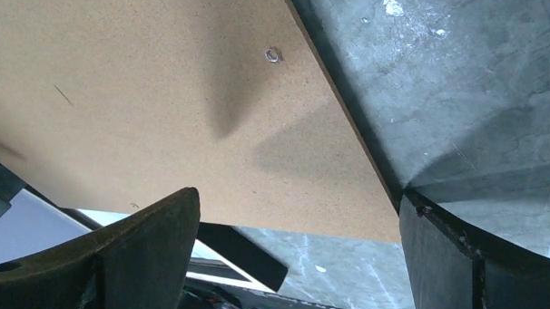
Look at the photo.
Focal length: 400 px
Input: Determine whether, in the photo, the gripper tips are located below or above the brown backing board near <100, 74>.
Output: below
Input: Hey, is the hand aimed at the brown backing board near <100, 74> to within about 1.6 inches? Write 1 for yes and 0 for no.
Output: 0
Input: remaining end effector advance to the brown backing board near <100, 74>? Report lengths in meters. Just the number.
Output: 0.045
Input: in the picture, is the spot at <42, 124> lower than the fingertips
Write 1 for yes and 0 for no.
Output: 0
